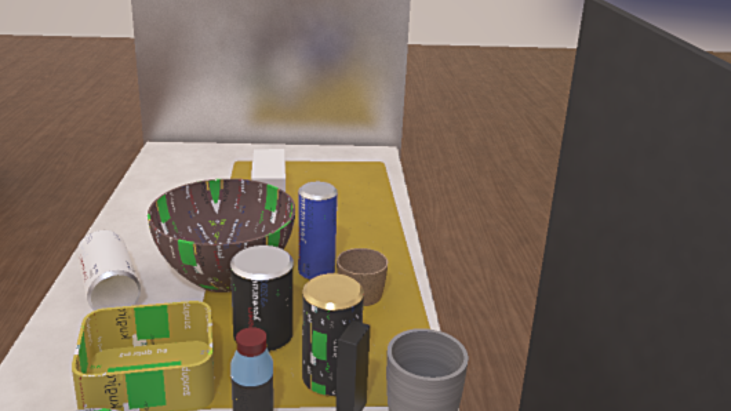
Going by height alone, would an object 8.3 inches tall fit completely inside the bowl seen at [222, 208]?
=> No
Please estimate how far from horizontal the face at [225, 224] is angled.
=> About 57 deg
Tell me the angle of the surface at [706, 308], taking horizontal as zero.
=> About 90 deg
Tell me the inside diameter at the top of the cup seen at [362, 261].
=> About 2.6 inches
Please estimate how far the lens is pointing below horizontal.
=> About 27 deg
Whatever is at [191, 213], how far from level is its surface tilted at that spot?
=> About 68 deg
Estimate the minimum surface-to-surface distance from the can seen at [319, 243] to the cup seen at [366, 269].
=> About 0.8 inches
